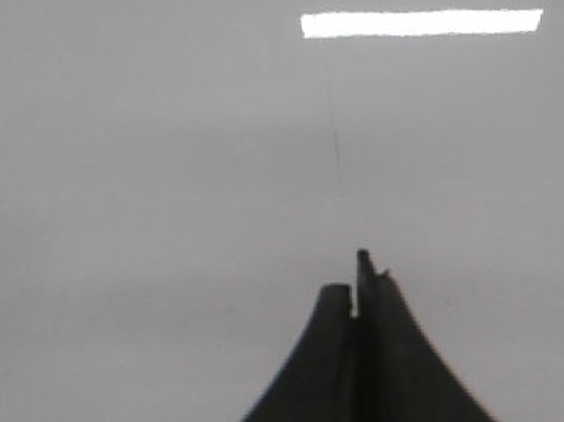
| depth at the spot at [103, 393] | 34.6 cm. |
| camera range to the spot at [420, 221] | 31.4 cm. |
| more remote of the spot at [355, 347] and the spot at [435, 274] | The spot at [435, 274]. |
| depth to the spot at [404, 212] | 31.4 cm. |
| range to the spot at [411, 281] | 31.9 cm. |
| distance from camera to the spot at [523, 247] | 31.2 cm. |
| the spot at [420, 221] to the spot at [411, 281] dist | 2.7 cm. |
